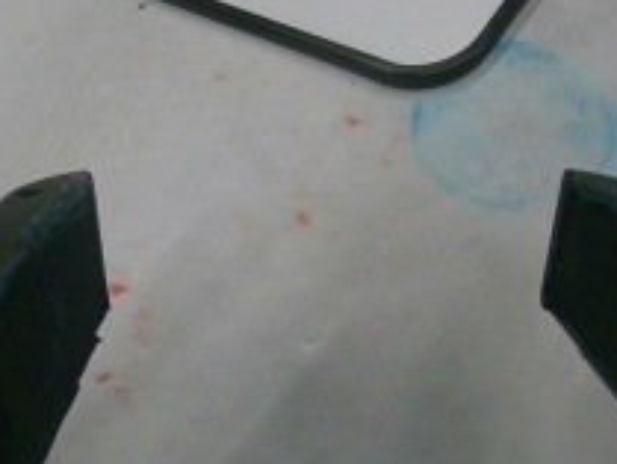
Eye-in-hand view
Operator: Could you check if the surface at (606, 36) is closer to the camera than 2.7 inches?
A: Yes
B: No
Robot: B
Operator: distance from the surface at (574, 353) to the surface at (606, 36)?
A: 3.2 inches
B: 1.8 inches
Robot: A
Operator: whether the surface at (152, 435) is farther from the viewer than the surface at (13, 128)
A: No
B: Yes
Robot: A
Operator: Quick check: how far is the surface at (503, 125) from the surface at (338, 90)?
A: 1.6 inches
B: 0.9 inches
Robot: A
Operator: please estimate depth for the surface at (503, 125)
A: 9.5 inches
B: 3.7 inches
C: 5.9 inches
Robot: C
